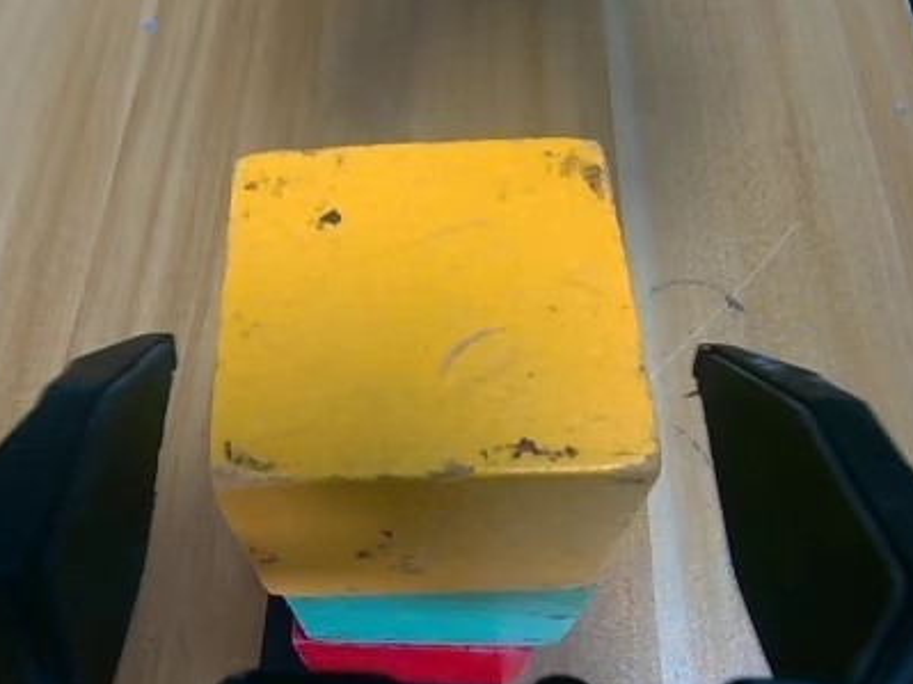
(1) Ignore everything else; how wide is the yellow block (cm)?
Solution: 4.1
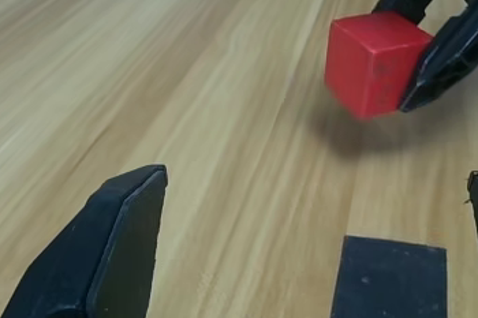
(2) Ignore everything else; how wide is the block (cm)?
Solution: 5.0
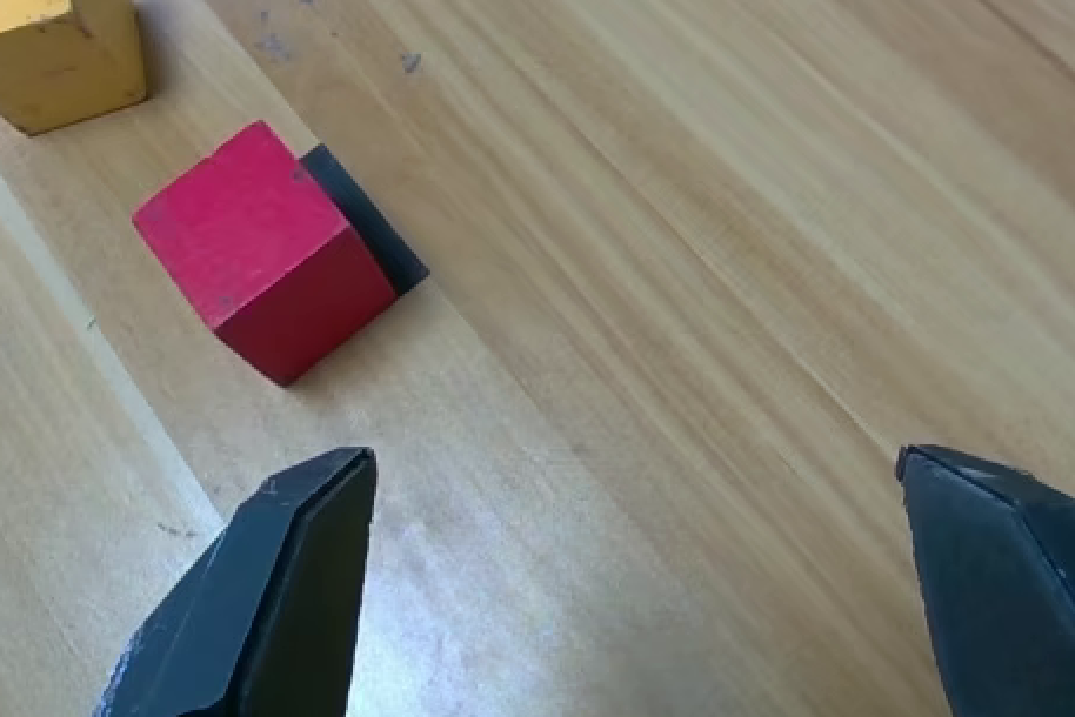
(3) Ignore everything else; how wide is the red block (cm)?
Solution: 5.4
